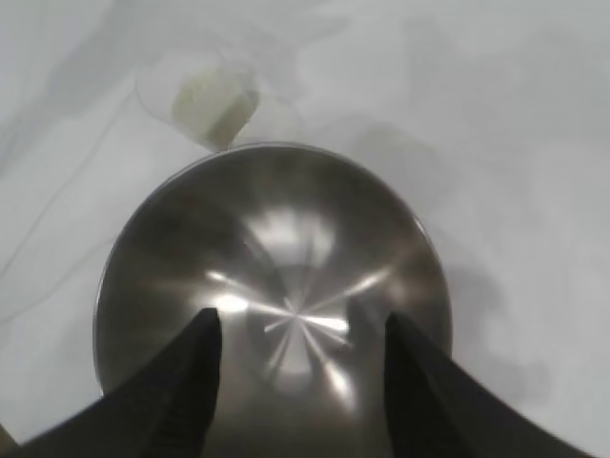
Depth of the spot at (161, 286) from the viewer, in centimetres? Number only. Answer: 35
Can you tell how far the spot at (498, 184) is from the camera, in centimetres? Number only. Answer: 37
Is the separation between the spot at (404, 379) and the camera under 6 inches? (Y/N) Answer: Y.
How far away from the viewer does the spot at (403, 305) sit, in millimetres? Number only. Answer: 328
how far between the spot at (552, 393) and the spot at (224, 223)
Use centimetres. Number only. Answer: 25
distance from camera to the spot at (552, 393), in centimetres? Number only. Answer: 32
